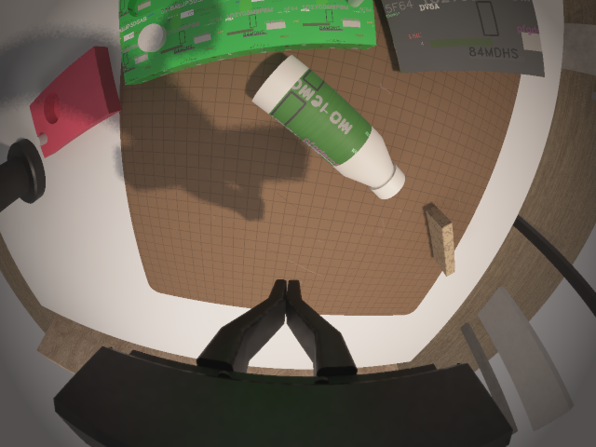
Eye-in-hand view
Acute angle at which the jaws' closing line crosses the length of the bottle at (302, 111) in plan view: 41 deg
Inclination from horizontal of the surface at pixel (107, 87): 89 deg
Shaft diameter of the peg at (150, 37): 2.2 centimeters
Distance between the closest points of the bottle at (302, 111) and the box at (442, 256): 6.8 centimeters
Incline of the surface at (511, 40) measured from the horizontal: 47 deg
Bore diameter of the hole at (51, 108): 3.4 centimeters
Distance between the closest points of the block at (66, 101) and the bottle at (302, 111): 13.0 centimeters
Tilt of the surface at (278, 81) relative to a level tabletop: 3 deg
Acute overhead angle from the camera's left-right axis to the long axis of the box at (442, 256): 62 deg
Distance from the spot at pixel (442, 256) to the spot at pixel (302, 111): 21.0 centimeters
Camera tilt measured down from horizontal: 58 deg
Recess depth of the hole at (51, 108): 1.6 centimeters
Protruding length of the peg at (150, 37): 0.6 centimeters
